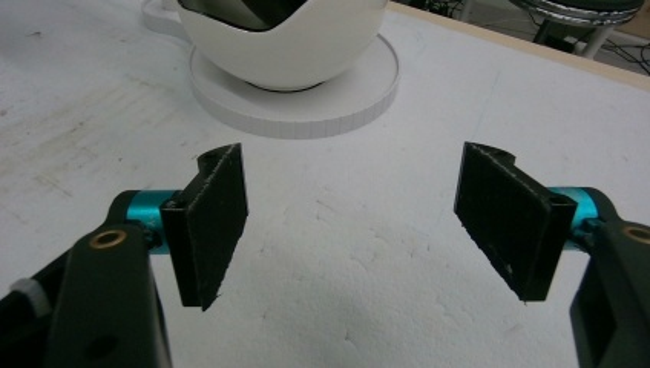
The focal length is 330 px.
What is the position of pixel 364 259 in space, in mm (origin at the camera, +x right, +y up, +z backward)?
(20, -39, -169)

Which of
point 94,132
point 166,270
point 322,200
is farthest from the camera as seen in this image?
point 94,132

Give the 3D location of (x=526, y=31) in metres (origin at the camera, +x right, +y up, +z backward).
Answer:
(1.086, 0.818, -1.778)

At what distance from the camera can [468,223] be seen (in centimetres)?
10.6

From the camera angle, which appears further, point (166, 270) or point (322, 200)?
point (322, 200)

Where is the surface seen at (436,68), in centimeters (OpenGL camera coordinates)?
(9.7, 10.1, -29.1)

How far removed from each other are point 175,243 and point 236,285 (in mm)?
90

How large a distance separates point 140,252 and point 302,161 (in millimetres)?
150

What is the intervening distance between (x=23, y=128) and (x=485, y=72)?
1.147 ft

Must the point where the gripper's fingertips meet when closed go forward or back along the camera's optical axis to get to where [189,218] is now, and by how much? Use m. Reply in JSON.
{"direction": "back", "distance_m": 0.039}

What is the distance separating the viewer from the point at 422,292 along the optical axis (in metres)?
0.160

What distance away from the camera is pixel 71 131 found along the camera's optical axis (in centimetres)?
21.6

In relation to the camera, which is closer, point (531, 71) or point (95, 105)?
point (95, 105)

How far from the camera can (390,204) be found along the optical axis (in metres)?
0.192

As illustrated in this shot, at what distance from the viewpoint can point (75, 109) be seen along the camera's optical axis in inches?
9.04

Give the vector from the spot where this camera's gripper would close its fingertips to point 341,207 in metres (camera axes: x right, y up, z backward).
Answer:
(0.000, -0.007, -0.077)

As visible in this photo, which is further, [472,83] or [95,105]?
[472,83]

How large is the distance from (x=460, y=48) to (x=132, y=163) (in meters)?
0.295

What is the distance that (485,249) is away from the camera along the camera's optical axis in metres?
0.097

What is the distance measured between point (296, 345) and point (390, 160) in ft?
0.407

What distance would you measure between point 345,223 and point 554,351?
11.0 cm

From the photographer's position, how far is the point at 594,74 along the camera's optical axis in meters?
0.299

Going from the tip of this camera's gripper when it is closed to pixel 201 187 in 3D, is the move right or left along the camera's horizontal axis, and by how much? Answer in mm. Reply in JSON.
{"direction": "left", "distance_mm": 39}

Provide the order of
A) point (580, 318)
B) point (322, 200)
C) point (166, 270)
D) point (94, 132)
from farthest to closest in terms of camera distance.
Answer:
point (94, 132)
point (322, 200)
point (166, 270)
point (580, 318)

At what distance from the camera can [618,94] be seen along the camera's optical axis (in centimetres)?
28.0

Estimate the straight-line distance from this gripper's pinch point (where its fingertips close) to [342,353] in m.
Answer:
0.071

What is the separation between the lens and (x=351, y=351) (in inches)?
5.56
